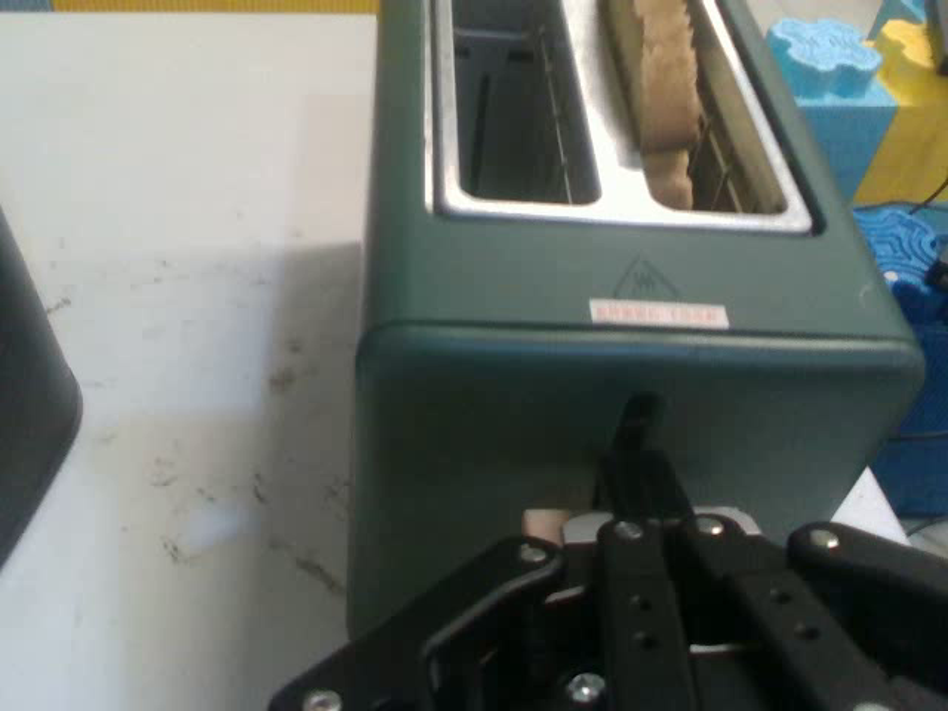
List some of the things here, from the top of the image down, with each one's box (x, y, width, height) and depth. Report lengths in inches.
green toaster: [348, 0, 576, 635], 7.6 in
bread slice: [604, 0, 97, 209], 8.7 in
blue plastic block: [767, 19, 131, 181], 40.6 in
yellow plastic block: [855, 21, 93, 183], 44.4 in
blue plastic block: [855, 207, 93, 117], 32.4 in
black object: [0, 213, 81, 351], 12.2 in

